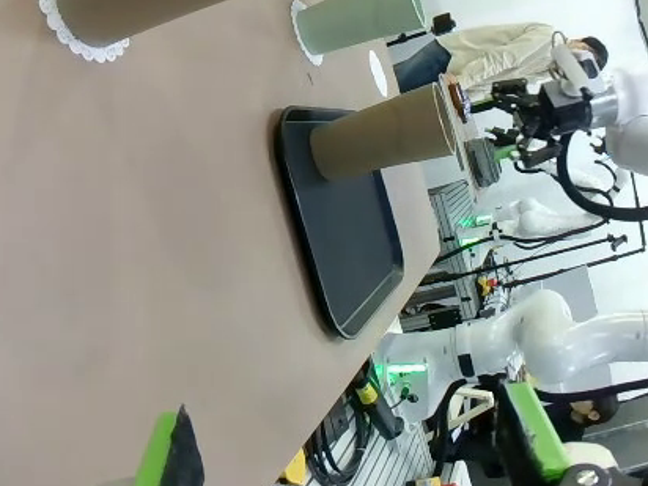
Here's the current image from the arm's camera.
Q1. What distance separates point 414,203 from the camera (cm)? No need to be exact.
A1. approx. 114cm

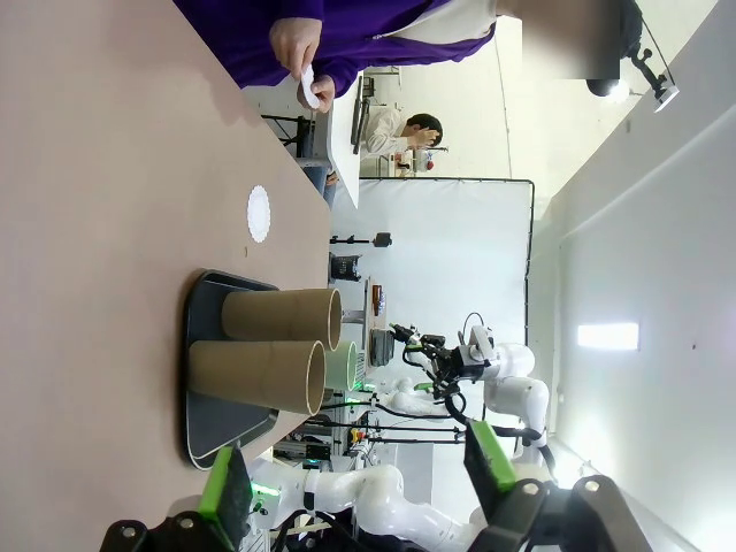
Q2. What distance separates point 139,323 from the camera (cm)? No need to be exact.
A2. approx. 38cm

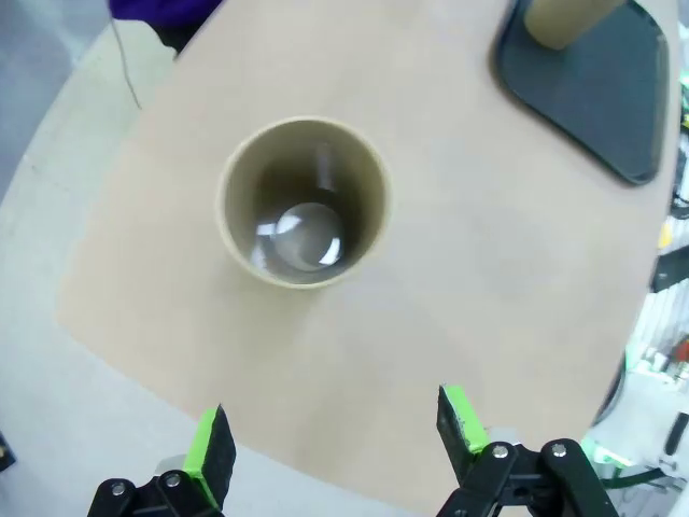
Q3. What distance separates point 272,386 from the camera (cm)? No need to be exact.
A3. approx. 33cm

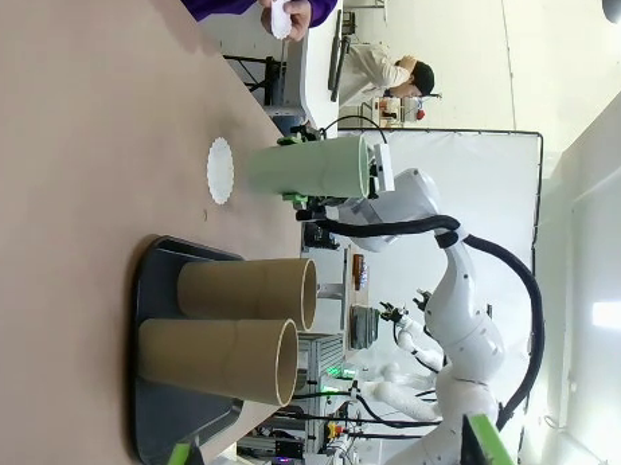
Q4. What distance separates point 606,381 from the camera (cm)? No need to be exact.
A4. approx. 329cm

